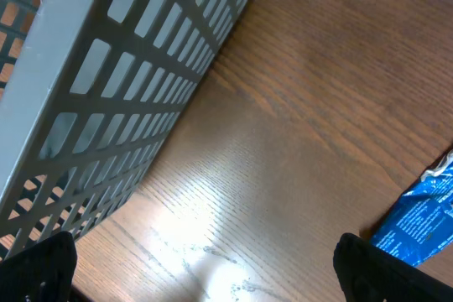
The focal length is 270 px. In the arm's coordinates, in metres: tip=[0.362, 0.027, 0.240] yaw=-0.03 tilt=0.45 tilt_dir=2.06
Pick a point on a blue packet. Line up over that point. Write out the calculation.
Blue packet: at (428, 219)
Going straight down, the gripper lands at: (248, 164)
Error right in the picture ≈ 0.184 m
Error up in the picture ≈ -0.045 m
Picture right, in the arm's axes = (cos(yaw), sin(yaw)) = (cos(-0.03), sin(-0.03)) = (1.000, -0.030)
Picture up, in the arm's axes = (-sin(yaw), cos(yaw)) = (0.030, 1.000)
Move = error right × picture right + error up × picture up = 0.184 × (1.000, -0.030) + (-0.045) × (0.030, 1.000) = (0.183, -0.051) m
Goal = tip + move = (0.362, 0.027) + (0.183, -0.051) = (0.545, -0.024) m
Distance to move = √(0.183² + (-0.051)²) = 0.190 m
Lined up before moving (within 0.02 m)? 0.190 ≥ 0.02, so no
